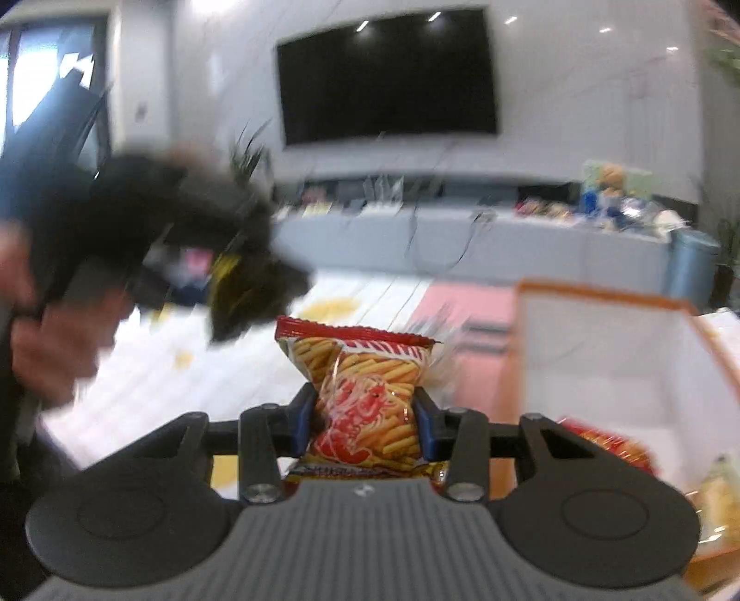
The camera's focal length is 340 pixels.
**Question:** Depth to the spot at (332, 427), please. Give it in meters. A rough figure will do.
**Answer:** about 0.11 meters

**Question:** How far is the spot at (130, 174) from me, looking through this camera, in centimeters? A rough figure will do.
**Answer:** about 10 centimeters

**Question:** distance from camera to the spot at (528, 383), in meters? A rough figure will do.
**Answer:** about 0.34 meters

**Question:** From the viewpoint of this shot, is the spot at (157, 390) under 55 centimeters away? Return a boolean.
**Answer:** true

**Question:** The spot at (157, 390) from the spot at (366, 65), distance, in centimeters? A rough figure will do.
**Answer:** about 170 centimeters

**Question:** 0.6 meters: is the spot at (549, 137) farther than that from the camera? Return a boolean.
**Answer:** true

